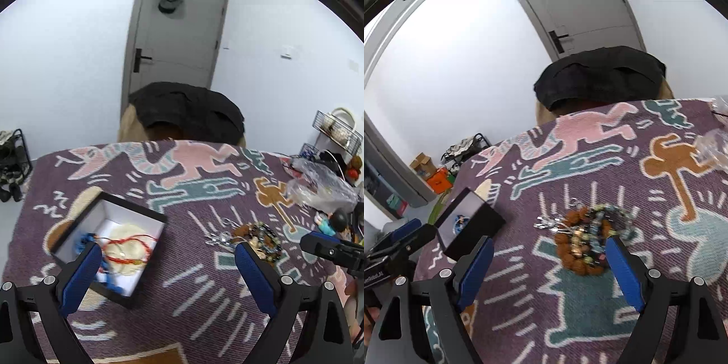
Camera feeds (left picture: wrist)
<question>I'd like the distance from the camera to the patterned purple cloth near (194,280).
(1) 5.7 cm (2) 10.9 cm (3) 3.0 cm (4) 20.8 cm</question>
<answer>(4) 20.8 cm</answer>
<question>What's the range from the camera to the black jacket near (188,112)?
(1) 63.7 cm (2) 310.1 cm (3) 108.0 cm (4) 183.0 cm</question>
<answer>(1) 63.7 cm</answer>
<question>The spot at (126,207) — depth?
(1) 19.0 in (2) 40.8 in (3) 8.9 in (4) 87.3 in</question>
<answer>(3) 8.9 in</answer>
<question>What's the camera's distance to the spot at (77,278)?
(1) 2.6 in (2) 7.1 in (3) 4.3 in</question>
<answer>(1) 2.6 in</answer>
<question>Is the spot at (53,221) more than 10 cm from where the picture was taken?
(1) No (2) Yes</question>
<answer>(2) Yes</answer>
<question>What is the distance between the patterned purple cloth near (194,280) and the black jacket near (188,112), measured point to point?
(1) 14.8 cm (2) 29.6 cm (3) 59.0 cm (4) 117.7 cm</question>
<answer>(3) 59.0 cm</answer>
